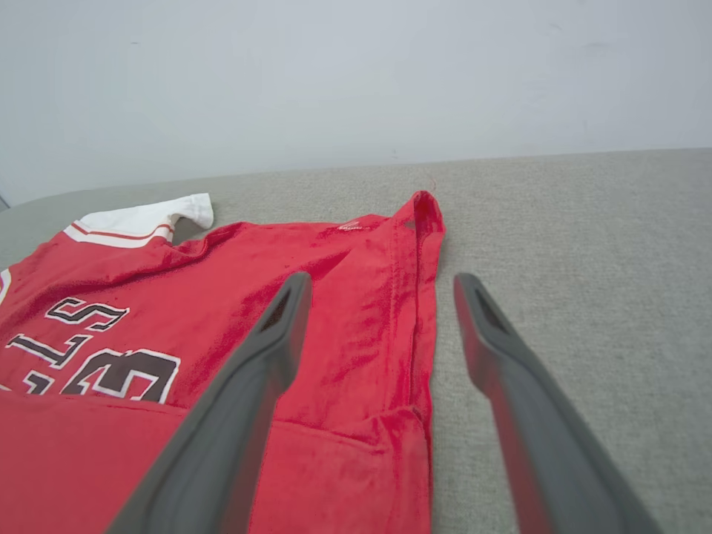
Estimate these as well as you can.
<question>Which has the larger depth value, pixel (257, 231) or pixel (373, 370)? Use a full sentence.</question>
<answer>Given pixel (257, 231) and pixel (373, 370), the farther one from the lens is pixel (257, 231).</answer>
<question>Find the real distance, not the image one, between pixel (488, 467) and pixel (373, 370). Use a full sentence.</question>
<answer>The direct distance between pixel (488, 467) and pixel (373, 370) works out to 2.8 in.</answer>
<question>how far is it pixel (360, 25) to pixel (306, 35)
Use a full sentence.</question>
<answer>Taking depth into account, pixel (360, 25) and pixel (306, 35) are 3.0 in apart.</answer>
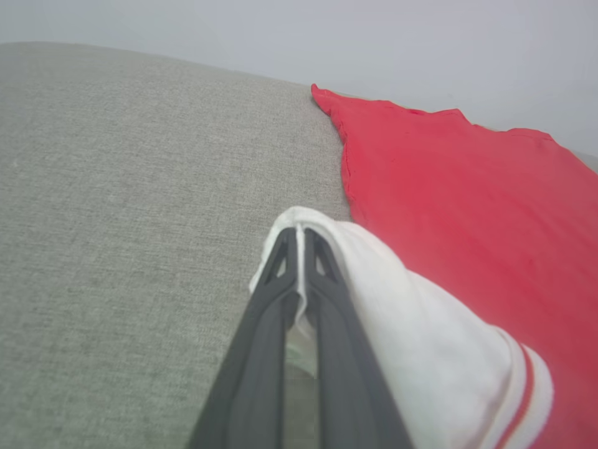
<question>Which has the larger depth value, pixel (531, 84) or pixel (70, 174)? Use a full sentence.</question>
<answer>Given pixel (531, 84) and pixel (70, 174), the farther one from the lens is pixel (531, 84).</answer>
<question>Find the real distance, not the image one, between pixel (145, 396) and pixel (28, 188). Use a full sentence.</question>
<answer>The direct distance between pixel (145, 396) and pixel (28, 188) works out to 5.7 in.</answer>
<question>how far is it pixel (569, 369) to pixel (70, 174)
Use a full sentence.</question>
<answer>Taking depth into account, pixel (569, 369) and pixel (70, 174) are 12.8 in apart.</answer>
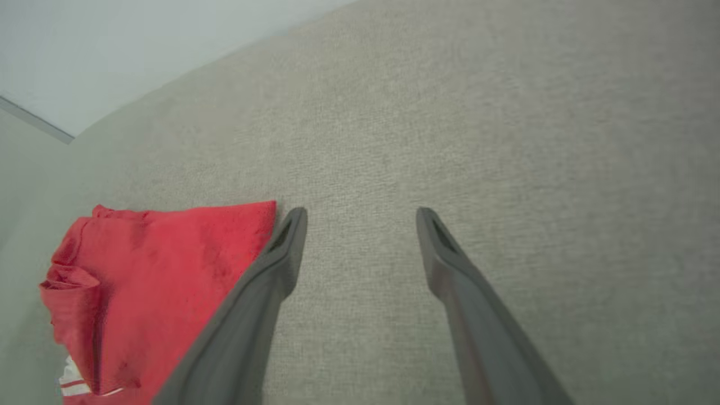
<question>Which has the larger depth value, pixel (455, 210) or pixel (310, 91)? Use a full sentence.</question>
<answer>Given pixel (455, 210) and pixel (310, 91), the farther one from the lens is pixel (310, 91).</answer>
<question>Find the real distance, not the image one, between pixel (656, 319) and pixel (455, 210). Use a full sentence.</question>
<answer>The direct distance between pixel (656, 319) and pixel (455, 210) works out to 4.1 in.</answer>
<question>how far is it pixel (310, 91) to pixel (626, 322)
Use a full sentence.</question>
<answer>Taking depth into account, pixel (310, 91) and pixel (626, 322) are 11.2 in apart.</answer>
